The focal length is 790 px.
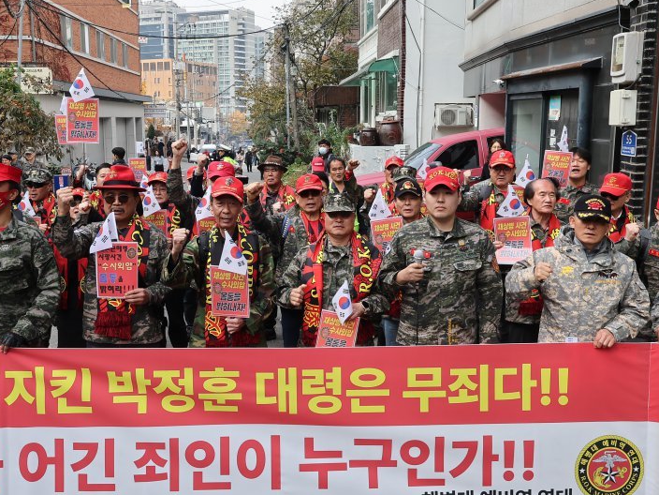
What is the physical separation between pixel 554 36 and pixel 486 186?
3807 mm

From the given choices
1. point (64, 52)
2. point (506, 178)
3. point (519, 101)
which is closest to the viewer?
point (506, 178)

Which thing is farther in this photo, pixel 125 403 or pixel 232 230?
pixel 232 230

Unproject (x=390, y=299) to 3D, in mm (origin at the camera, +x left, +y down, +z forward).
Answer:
(-386, 330, 5027)

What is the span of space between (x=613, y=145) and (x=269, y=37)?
34.4 metres

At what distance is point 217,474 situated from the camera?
14.1 feet

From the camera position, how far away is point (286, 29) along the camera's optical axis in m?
28.9

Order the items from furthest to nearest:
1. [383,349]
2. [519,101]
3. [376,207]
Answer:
[519,101], [376,207], [383,349]

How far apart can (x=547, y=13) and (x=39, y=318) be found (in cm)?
904

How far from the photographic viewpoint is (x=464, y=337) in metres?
4.87

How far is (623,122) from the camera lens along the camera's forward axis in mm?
8336

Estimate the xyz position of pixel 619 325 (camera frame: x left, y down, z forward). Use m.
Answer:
(-1.60, 0.43, 4.45)

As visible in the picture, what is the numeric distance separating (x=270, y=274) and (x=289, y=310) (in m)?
0.66

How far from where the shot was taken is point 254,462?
4.31 meters

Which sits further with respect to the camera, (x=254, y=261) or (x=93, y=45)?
(x=93, y=45)

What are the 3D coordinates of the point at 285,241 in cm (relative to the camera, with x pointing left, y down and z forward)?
(36, -5, 642)

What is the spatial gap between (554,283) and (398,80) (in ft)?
66.0

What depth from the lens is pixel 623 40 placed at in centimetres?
819

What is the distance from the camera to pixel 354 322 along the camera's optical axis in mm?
4750

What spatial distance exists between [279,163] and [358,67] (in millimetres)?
28733

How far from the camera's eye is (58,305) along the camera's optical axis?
197 inches

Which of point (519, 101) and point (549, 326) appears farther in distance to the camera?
point (519, 101)

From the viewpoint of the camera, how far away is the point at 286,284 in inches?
206
